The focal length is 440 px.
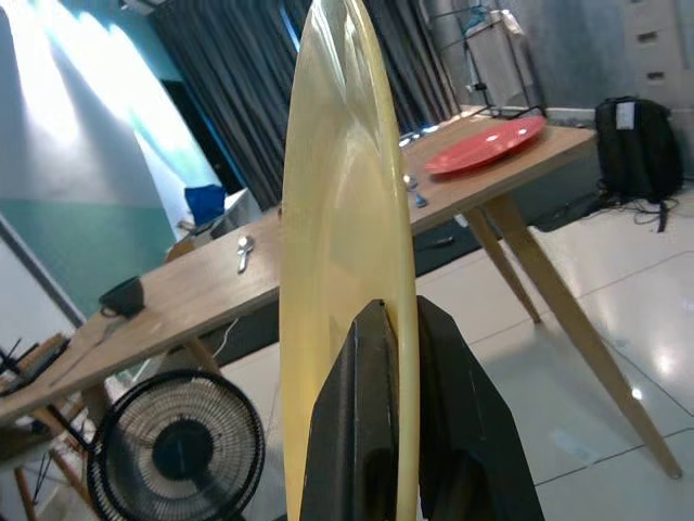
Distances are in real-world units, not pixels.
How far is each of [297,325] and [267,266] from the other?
0.625 metres

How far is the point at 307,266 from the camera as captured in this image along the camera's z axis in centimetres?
19.9

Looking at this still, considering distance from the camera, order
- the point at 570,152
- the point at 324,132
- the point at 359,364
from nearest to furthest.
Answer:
the point at 359,364, the point at 324,132, the point at 570,152

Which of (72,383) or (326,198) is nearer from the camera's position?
(326,198)

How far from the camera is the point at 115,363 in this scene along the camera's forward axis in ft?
2.500

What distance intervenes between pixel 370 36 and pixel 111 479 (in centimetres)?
101.2

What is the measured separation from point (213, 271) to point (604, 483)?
89.7cm

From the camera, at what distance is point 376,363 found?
78 millimetres

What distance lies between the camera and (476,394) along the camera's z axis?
0.234ft

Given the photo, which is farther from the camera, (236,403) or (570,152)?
(236,403)

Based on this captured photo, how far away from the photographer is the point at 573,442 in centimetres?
95.6

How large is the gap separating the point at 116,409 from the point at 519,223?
2.815 feet

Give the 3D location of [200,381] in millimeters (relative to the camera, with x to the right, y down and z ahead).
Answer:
(-321, 276, 948)

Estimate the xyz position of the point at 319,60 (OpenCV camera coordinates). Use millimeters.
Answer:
(-9, -63, 142)

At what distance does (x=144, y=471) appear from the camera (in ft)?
2.910

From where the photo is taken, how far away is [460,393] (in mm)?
70

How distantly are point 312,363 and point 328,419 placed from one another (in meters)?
0.124

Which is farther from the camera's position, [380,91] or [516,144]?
[516,144]

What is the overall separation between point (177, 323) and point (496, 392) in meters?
0.783

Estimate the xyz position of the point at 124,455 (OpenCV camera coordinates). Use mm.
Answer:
(-452, 405, 880)

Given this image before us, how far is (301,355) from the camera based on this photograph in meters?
0.199

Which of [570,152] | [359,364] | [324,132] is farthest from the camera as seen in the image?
[570,152]

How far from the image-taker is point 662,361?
101.8 centimetres
